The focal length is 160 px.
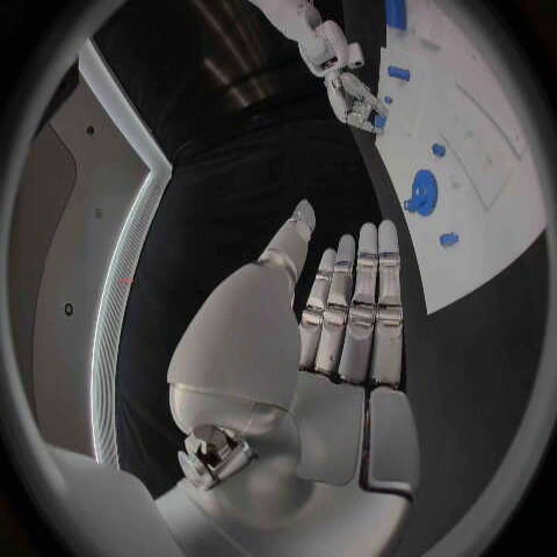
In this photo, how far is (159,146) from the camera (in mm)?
1277

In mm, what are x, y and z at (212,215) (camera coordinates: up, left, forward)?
(337, 451, 948)

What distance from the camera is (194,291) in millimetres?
802

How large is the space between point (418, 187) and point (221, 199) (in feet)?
3.497

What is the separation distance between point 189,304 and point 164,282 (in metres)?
0.332

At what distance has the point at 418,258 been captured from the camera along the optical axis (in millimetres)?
223

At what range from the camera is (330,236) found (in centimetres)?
66.7

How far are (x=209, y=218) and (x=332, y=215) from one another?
0.755m

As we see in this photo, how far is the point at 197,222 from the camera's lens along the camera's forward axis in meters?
0.978

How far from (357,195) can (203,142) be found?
153.3 cm

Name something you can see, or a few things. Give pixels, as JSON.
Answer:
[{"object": "disc", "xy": [421, 189]}]

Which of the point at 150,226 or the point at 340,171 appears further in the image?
the point at 150,226

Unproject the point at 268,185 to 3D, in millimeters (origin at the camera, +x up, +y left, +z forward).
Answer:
(453, 82, 887)

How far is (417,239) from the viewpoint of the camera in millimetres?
223

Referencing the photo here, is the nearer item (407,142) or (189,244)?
(407,142)

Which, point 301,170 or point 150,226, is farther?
point 150,226

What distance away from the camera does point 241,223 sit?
0.849m

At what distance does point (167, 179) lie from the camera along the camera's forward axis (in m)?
1.390
